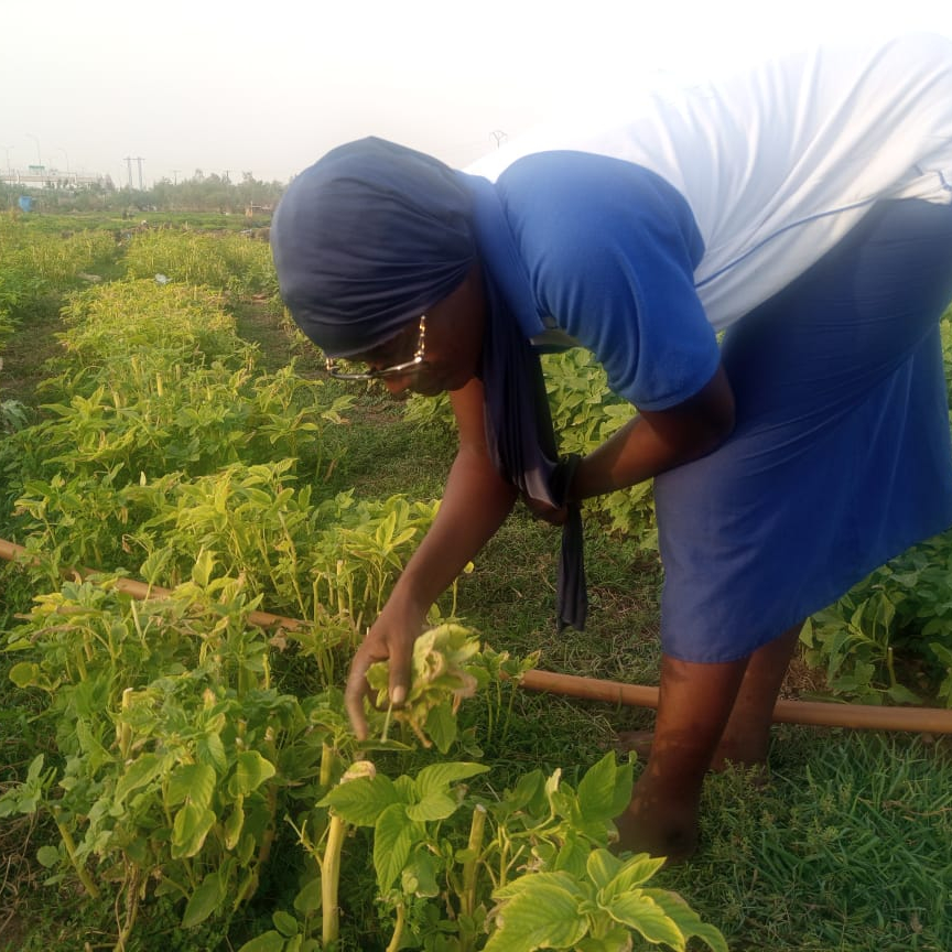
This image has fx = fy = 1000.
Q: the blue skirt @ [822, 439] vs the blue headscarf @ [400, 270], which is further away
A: the blue skirt
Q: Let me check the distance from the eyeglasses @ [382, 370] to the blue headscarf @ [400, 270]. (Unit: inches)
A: 5.6in
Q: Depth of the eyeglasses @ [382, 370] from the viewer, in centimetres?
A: 108.3cm
